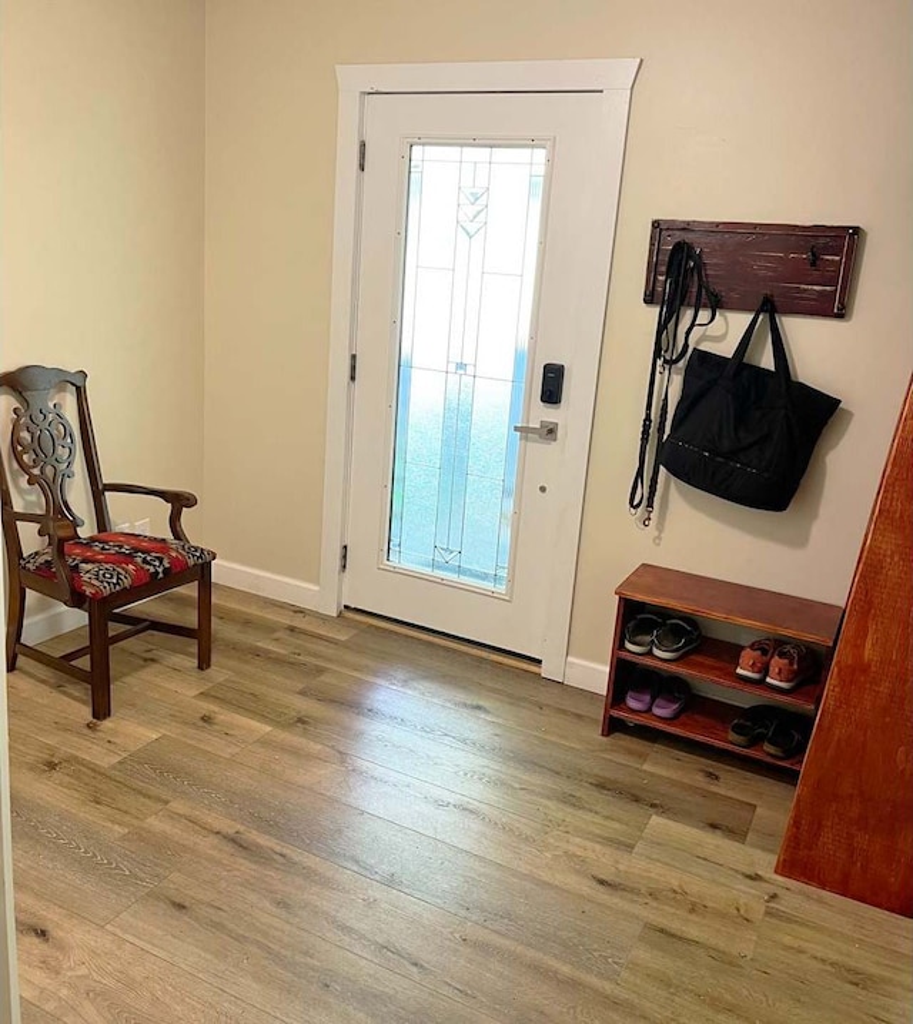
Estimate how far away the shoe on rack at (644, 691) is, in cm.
298.8
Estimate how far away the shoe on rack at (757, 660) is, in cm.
271.9
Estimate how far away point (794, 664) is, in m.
2.684
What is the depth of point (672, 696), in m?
2.961
